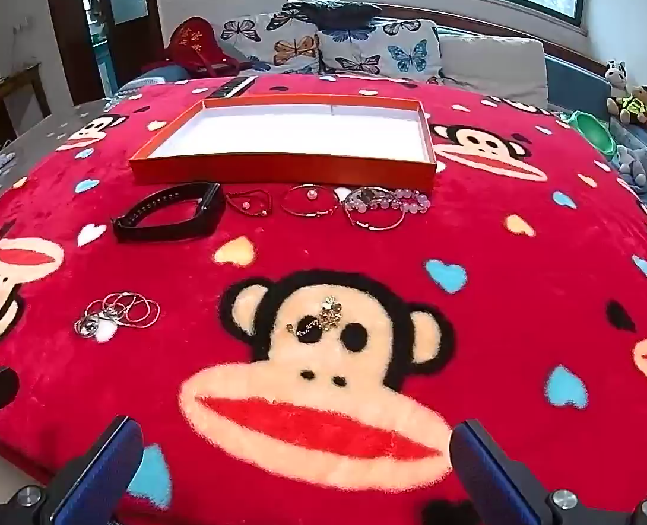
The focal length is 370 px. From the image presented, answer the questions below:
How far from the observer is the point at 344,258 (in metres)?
0.250

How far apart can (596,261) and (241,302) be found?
30.0 cm

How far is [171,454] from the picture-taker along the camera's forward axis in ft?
0.481

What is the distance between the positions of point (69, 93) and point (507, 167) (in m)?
2.839

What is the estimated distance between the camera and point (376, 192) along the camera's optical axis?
305 millimetres

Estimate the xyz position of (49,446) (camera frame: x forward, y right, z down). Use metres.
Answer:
(0.142, -0.154, 0.099)

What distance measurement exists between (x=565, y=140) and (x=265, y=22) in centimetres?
161.2

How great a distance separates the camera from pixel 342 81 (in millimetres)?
599

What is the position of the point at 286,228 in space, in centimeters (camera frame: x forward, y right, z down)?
(27.4, -2.7, -2.6)

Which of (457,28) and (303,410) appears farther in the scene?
(457,28)

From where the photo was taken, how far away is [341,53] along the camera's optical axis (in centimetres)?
159.4

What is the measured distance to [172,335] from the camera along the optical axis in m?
0.200

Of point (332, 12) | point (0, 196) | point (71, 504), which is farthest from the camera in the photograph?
point (332, 12)

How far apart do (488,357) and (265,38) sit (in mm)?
1857

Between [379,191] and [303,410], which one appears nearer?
[303,410]

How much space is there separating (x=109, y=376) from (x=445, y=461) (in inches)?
7.40

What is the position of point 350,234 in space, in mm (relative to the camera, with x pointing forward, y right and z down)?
(269, 20, -21)

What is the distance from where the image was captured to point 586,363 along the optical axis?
0.185m

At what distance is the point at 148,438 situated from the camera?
0.498 ft

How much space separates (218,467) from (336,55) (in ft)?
6.088

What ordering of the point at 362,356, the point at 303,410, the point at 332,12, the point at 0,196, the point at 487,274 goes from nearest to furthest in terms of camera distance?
1. the point at 303,410
2. the point at 362,356
3. the point at 487,274
4. the point at 0,196
5. the point at 332,12

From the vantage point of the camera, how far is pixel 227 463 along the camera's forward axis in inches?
5.74
